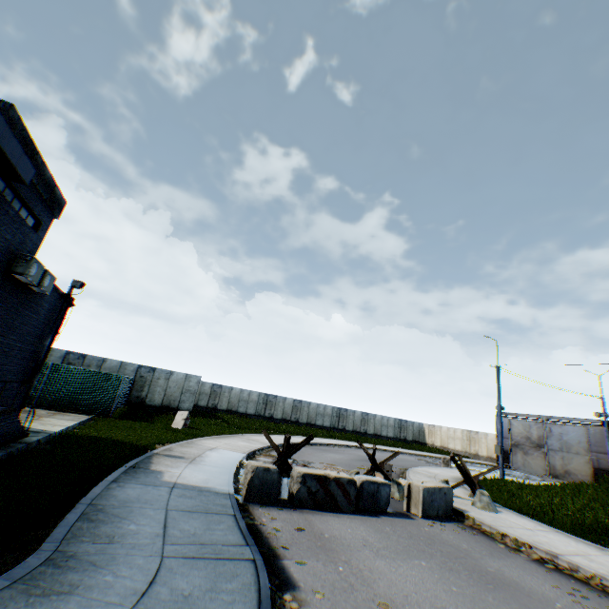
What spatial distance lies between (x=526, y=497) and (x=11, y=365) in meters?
20.8

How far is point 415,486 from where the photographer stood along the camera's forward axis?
383 inches

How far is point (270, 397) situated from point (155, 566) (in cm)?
3718

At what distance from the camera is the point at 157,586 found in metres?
3.62

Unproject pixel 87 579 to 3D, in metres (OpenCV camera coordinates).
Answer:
(-2.53, 3.19, 3.54)

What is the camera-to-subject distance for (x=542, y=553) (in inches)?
301

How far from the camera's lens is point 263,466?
8.16 metres

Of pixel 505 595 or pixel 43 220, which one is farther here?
pixel 43 220

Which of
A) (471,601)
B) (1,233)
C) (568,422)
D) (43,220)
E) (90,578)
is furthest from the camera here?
(568,422)

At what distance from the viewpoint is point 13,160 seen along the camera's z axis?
5559 mm

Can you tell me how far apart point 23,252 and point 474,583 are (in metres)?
12.9

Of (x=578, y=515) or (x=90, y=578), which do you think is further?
(x=578, y=515)

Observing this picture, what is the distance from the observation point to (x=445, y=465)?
78.2ft

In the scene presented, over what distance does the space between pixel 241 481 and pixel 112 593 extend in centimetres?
674

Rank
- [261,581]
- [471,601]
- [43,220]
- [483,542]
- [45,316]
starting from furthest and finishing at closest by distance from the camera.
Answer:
1. [45,316]
2. [43,220]
3. [483,542]
4. [471,601]
5. [261,581]

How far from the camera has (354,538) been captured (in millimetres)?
6719

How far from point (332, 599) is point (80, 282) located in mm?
12758

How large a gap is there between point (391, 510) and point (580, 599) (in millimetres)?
4552

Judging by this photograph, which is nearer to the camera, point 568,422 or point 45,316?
point 45,316

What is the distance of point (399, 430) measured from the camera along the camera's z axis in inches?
1839

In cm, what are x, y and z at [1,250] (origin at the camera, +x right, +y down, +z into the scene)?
(-736, -131, 739)

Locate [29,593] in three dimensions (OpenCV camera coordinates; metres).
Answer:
(-2.86, 3.00, 3.16)

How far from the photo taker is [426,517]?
30.6 feet
